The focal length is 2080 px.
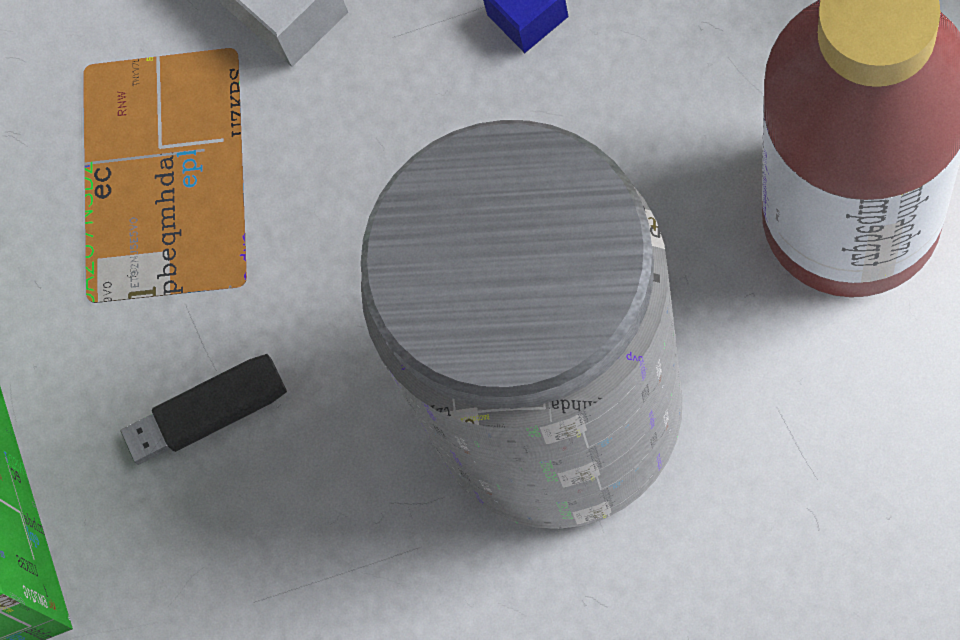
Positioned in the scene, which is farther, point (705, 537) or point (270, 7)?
point (270, 7)

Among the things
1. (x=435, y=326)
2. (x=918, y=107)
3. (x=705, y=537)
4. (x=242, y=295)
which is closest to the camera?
(x=435, y=326)

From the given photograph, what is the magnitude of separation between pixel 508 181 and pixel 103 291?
0.703ft

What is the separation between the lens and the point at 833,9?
525mm

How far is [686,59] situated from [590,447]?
0.182 meters

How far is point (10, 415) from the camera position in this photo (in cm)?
67.7

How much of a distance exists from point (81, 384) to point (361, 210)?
0.107 meters

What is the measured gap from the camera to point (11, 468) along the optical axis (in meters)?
0.654

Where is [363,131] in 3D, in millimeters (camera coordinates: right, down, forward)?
(-39, -63, 692)

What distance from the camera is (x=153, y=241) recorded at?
0.688 metres

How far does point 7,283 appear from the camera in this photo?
69.1 centimetres

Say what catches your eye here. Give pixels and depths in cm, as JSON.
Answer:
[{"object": "bottle", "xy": [860, 142], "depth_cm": 54.9}, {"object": "jar", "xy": [527, 320], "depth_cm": 50.6}]

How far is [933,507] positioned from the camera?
63.2 cm

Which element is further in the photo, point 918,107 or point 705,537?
point 705,537

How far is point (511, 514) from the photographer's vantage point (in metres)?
0.628

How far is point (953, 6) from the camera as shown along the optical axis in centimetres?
67.9

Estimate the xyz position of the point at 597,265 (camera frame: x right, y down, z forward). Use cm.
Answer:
(2.9, -1.3, 50.8)

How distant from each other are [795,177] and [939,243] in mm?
97
